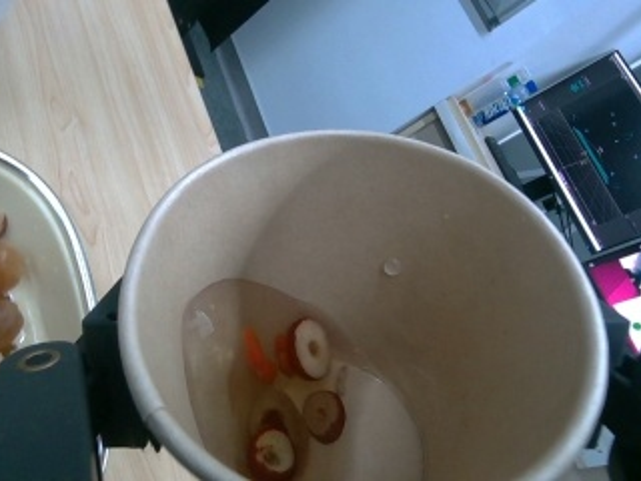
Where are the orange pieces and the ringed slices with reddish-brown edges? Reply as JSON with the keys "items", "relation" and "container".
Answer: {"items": ["orange pieces", "ringed slices with reddish-brown edges"], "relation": "in", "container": "paper cup"}
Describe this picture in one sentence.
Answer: A dark gripper holds a paper cup containing some clear liquid, orange pieces and reddish-brown-edged slices, with a wooden table, part of a dish and computer screens around it.
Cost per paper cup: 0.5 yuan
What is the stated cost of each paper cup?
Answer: Each paper cup costs 0.5 yuan.
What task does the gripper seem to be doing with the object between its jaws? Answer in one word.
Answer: Holding
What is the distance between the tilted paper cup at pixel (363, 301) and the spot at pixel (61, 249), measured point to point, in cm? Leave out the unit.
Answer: 11.4
